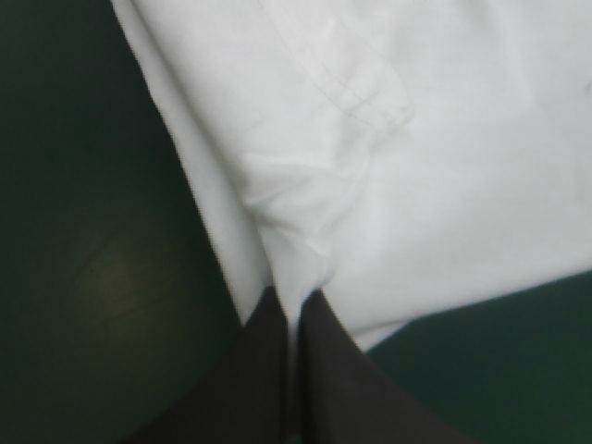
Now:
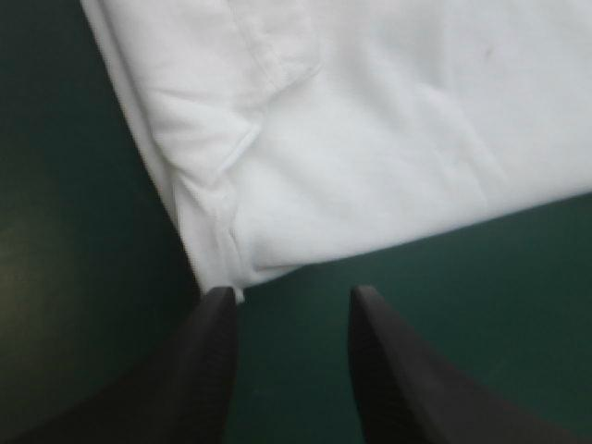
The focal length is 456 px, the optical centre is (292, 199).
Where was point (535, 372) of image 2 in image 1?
out of view
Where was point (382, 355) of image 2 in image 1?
on the gripper
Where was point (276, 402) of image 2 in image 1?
out of view
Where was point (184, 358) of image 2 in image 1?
on the gripper
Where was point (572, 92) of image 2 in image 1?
out of view
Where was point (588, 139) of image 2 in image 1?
out of view
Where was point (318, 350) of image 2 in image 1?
out of view
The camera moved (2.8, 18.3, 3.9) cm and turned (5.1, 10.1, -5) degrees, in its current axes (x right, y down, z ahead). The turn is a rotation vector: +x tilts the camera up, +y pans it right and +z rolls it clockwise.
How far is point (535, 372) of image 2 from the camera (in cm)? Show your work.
Match in image 1: out of view, so can't triangulate
Depth ≈ 19.9 cm
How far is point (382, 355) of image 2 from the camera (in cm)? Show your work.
Match in image 1: it moves with the camera, so can't triangulate
Depth ≈ 8.6 cm
